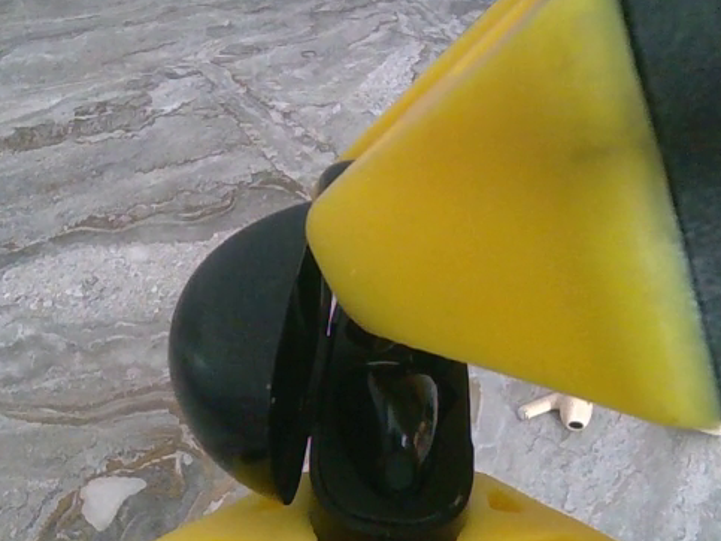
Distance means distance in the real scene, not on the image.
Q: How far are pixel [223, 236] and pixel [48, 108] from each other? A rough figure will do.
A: 7 in
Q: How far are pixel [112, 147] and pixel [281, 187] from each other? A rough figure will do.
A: 4 in
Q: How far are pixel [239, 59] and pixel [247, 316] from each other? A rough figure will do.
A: 17 in
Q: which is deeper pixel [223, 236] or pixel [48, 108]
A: Pixel [48, 108]
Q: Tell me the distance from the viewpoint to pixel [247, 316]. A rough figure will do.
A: 3 in
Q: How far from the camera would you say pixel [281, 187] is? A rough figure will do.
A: 14 in
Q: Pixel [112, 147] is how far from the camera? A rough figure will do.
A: 14 in
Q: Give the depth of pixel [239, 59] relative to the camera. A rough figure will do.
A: 18 in
